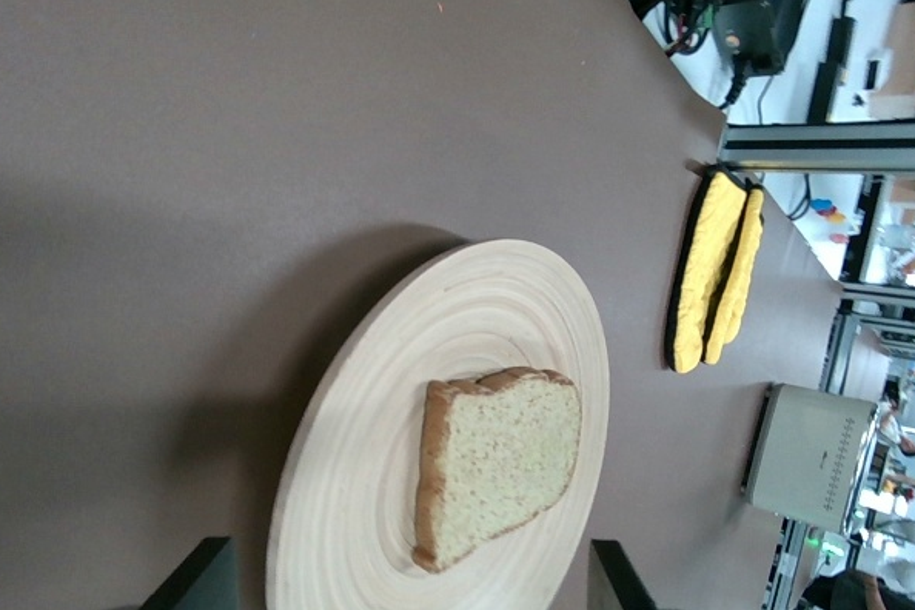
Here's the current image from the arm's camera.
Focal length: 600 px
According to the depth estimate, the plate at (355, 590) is 32.0 cm from the camera.
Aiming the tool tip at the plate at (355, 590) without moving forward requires 4.1 cm to the left and 8.2 cm down.
